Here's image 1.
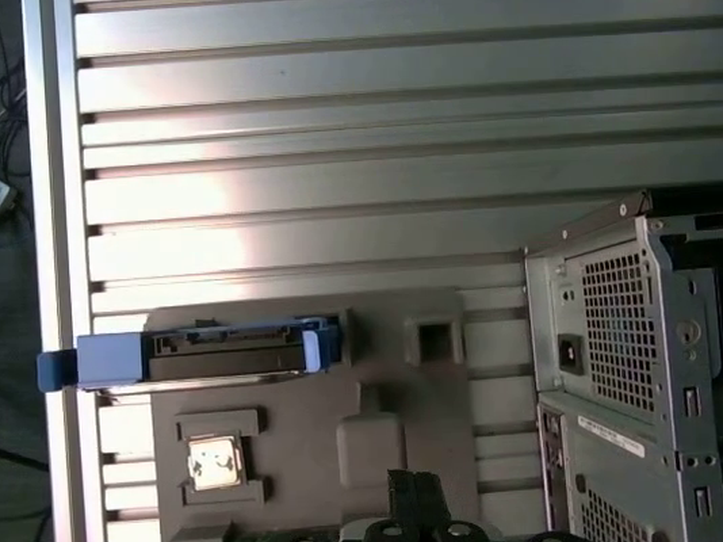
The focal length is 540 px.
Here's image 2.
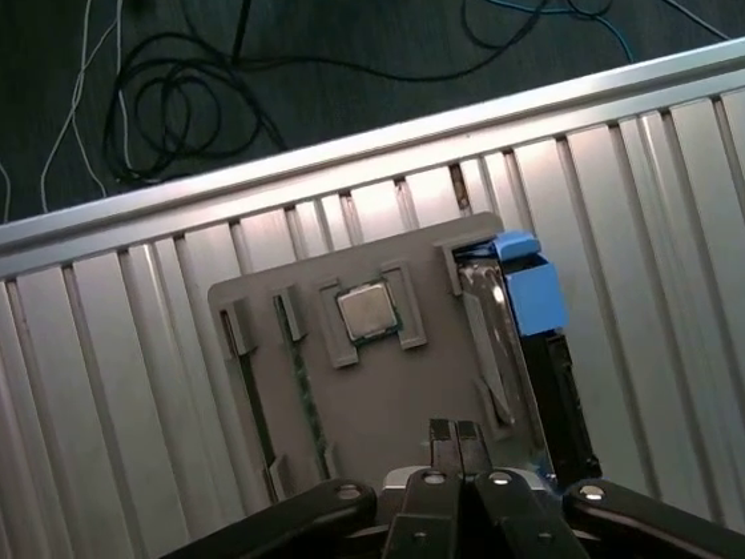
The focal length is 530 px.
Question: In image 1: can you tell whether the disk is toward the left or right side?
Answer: Left

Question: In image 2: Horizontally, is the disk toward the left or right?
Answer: Right

